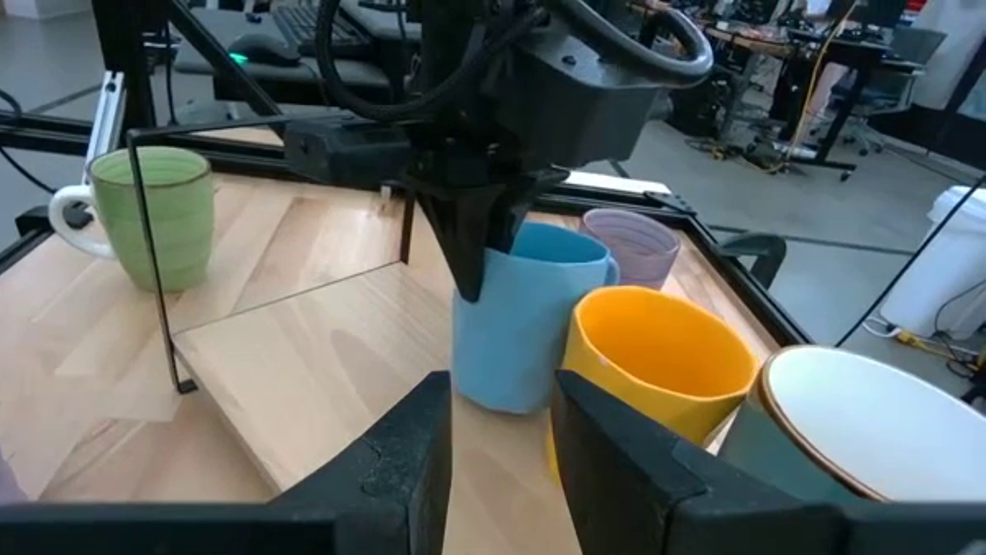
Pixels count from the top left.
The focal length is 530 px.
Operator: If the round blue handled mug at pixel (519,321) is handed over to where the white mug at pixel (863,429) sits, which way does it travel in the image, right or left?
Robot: Right.
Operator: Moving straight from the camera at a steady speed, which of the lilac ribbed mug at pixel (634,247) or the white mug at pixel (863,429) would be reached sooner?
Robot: The white mug.
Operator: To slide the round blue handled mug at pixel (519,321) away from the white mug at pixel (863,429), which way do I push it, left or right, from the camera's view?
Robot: Left.
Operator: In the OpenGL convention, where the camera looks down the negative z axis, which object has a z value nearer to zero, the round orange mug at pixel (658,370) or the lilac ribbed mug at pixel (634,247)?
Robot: The round orange mug.
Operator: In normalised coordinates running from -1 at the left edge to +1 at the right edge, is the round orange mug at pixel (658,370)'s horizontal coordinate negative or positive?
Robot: Positive.
